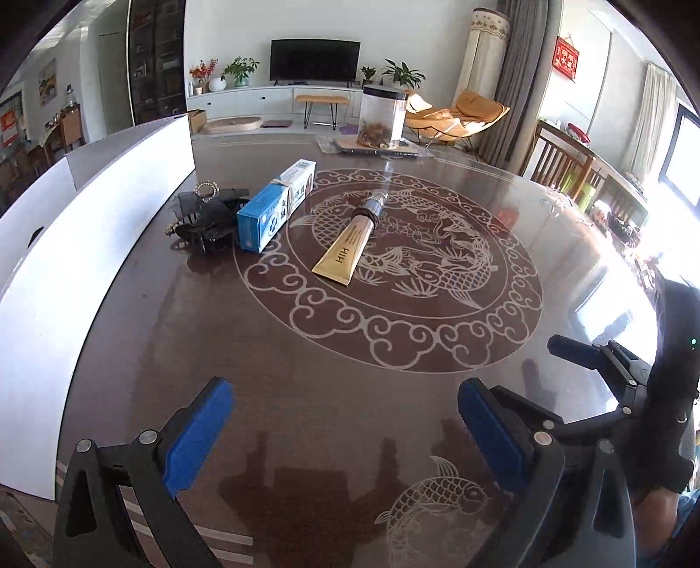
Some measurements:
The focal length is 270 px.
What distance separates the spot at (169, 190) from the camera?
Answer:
30.0 cm
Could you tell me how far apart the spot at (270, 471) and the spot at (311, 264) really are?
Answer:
17.3 cm
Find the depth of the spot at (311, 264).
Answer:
24.1 cm
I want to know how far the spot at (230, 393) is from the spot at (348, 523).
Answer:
10.2 cm
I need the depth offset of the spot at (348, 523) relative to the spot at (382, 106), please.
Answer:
-26.3 cm
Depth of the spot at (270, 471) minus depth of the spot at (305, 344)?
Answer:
-5.8 cm
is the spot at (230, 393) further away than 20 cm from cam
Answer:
no
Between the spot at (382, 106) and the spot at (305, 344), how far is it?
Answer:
43.4 cm
